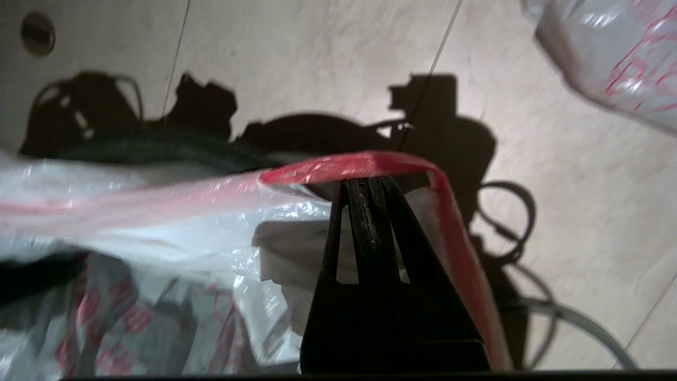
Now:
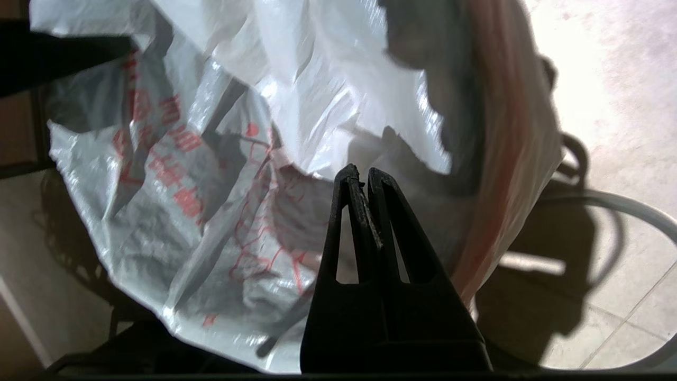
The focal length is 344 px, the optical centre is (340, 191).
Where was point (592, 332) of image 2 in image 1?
out of view
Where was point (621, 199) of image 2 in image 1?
[561, 306]
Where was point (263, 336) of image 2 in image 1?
out of view
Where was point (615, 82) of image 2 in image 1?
[548, 201]
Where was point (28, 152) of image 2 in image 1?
out of view
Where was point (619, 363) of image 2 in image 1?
out of view
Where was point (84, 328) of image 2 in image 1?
out of view
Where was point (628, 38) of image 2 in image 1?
[556, 165]
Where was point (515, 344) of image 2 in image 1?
out of view
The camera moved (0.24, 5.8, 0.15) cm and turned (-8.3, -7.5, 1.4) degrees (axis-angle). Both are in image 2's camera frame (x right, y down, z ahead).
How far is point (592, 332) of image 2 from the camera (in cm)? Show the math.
Same point in image 1: out of view, so can't triangulate
Estimated depth ≈ 39.7 cm
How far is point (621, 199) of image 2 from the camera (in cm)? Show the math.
Same point in image 1: (561, 306)
Lens distortion: small
Corrected for the turn = (561, 306) rotated by (8.3, 7.5, -1.4) degrees = (623, 255)
Parallax in y = 255 - 199 = 56 px
Pixels from centre = 255 - 191 = 64 px
Depth = (focal length * move down - pixels from centre * move ahead) / parallax = (344 * 5.8 - 64 * 0.15) / 56 = (1995.2 - 9.6) / 56 = 1985.6 / 56 = 35.5 cm
